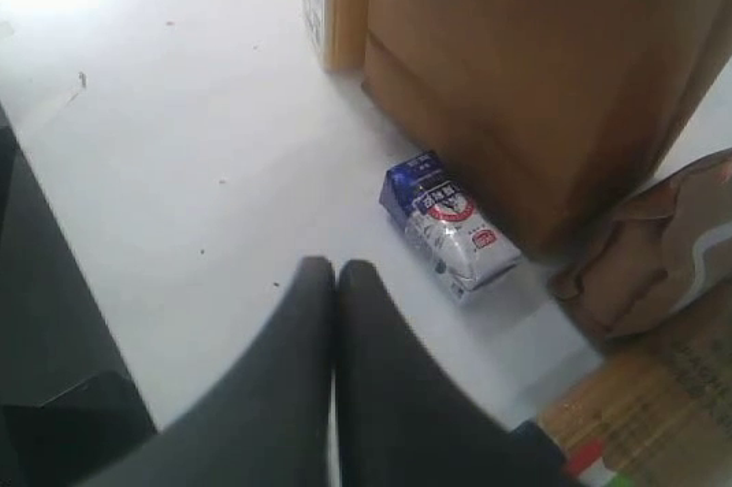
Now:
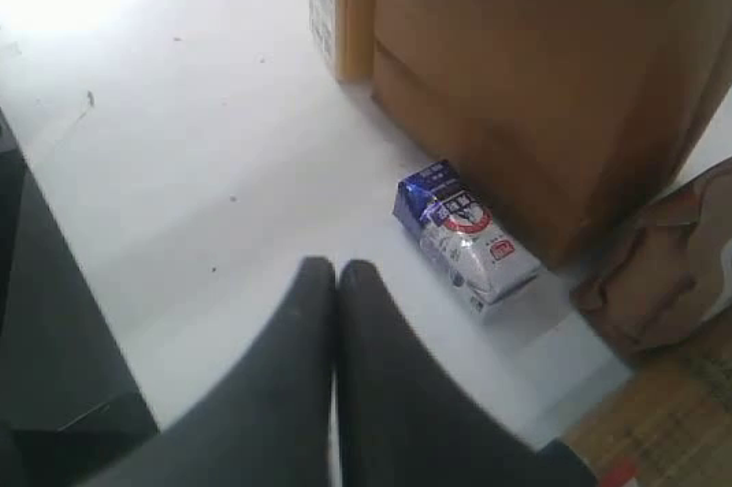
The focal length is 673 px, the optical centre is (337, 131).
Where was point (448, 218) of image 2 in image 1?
[433, 207]
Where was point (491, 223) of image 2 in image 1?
[475, 213]
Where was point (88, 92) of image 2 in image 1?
[80, 73]
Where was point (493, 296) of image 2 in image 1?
[473, 283]
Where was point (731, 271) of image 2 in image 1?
[702, 265]
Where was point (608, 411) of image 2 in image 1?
[580, 395]
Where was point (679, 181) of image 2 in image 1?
[656, 177]
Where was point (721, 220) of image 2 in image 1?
[694, 216]
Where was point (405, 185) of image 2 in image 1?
[392, 174]
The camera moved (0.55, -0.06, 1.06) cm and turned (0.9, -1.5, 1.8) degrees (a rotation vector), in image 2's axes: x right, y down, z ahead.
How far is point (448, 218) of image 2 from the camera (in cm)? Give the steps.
In image 1: (433, 207)
Lens distortion: small
With the camera's turn undone = (433, 207) rotated by (-0.9, 1.5, -1.8) degrees = (454, 215)
Shift in x = 454 - 448 = 6 px, too small to triangulate
Depth: about 45.9 cm
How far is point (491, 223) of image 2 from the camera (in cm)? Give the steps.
In image 1: (475, 213)
Lens distortion: small
With the camera's turn undone = (475, 213) rotated by (-0.9, 1.5, -1.8) degrees = (496, 220)
Shift in x = 496 - 491 = 5 px, too small to triangulate
Depth: about 45.6 cm
